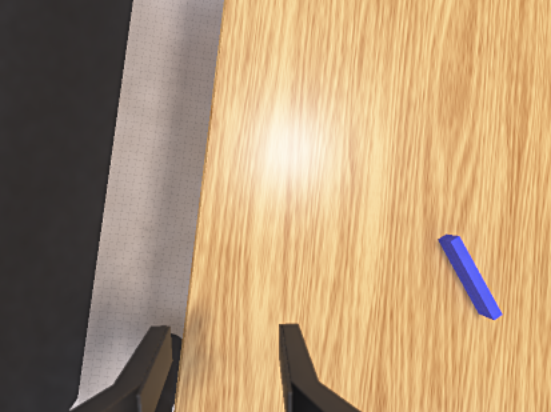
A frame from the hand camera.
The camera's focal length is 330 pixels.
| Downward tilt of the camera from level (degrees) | 80 |
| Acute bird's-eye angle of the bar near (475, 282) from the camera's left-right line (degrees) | 61 |
